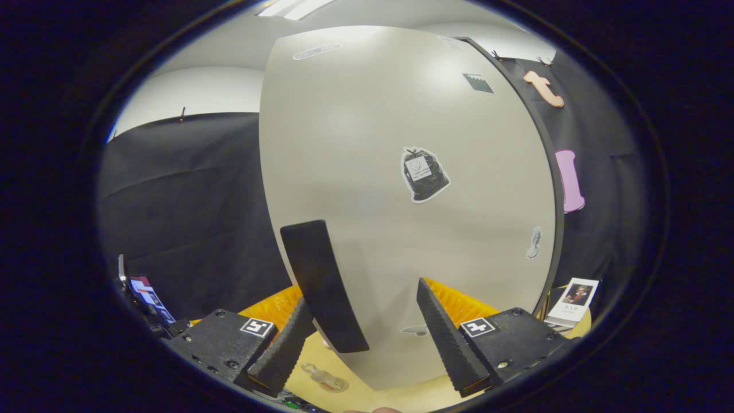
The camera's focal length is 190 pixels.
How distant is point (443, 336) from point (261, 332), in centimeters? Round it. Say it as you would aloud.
Ten centimetres
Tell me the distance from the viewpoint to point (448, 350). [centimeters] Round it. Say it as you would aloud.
Seven centimetres
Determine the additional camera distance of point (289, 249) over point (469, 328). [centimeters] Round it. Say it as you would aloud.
Five centimetres
